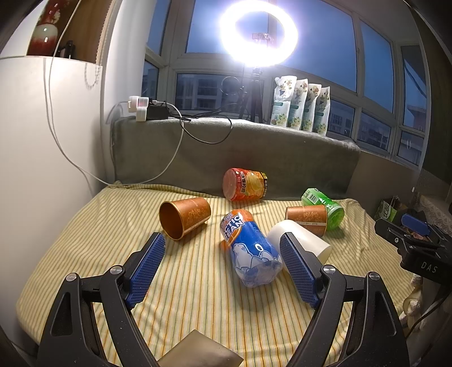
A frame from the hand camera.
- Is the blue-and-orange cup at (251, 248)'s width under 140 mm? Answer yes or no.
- yes
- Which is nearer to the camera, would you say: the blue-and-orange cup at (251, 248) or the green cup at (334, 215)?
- The blue-and-orange cup is in front.
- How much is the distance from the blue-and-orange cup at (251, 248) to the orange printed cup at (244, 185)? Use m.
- About 0.215 m, straight-line.
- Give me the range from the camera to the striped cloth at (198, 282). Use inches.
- Depth: 8.7 in.
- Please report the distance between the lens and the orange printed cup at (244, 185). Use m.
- The camera is 0.412 m from the orange printed cup at (244, 185).
